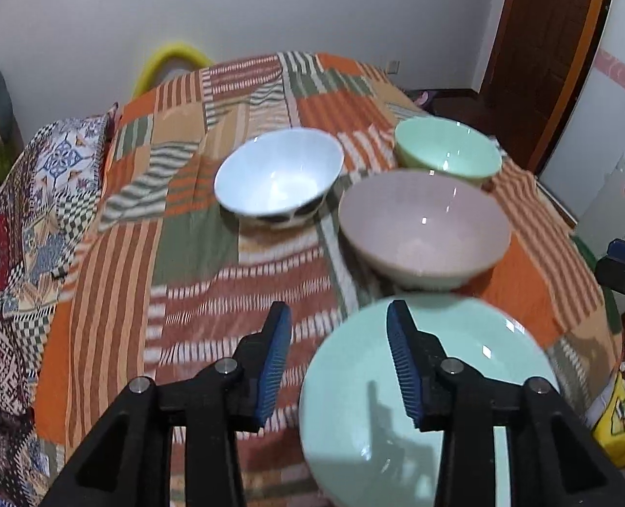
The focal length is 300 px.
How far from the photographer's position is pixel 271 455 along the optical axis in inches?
7.20

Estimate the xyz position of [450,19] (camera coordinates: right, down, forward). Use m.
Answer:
(0.851, -1.504, 1.330)

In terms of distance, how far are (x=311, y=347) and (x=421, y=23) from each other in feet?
6.35

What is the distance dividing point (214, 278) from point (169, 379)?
104 millimetres

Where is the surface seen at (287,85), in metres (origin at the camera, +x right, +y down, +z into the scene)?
(-0.060, -0.354, 0.565)

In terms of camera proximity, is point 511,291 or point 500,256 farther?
point 511,291

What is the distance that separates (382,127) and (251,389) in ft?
1.51

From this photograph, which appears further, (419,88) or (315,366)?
(419,88)

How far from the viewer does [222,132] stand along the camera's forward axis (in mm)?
468

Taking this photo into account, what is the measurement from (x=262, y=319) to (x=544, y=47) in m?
2.15

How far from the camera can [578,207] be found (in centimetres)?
94.7

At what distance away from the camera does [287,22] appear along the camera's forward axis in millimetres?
1117

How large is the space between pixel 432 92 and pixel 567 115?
0.73m

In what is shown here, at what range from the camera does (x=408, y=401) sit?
0.257 feet

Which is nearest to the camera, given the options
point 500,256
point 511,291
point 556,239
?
point 500,256

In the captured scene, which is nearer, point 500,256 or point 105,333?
point 500,256

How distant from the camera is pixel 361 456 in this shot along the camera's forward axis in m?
0.16

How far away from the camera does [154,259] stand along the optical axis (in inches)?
12.02

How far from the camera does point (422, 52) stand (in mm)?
1504

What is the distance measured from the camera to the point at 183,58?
105.1cm

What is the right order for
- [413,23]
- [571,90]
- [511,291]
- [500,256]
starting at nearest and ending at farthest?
[500,256]
[511,291]
[571,90]
[413,23]

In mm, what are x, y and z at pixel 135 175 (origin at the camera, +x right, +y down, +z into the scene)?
(-317, -130, 450)

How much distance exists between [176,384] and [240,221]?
0.26 metres
